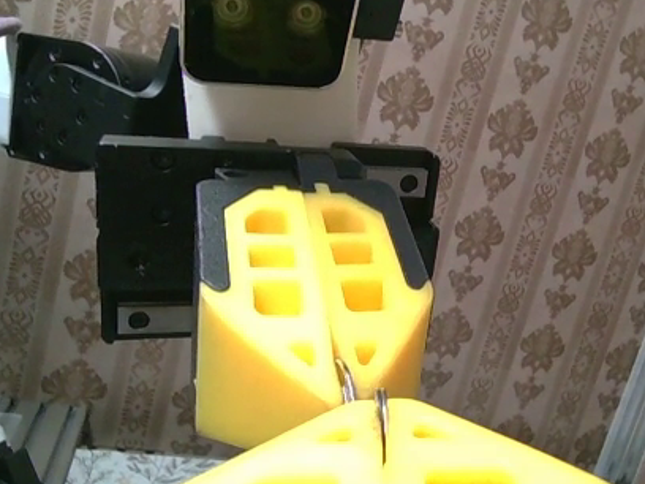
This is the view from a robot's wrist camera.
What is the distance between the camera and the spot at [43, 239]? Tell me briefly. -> Close to 0.666 m.
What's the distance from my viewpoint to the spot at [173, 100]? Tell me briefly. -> The camera is 0.258 m from the spot at [173, 100].
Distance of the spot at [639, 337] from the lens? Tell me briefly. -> Approximately 0.848 m.
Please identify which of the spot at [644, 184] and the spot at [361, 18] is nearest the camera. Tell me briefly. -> The spot at [361, 18], it seems.
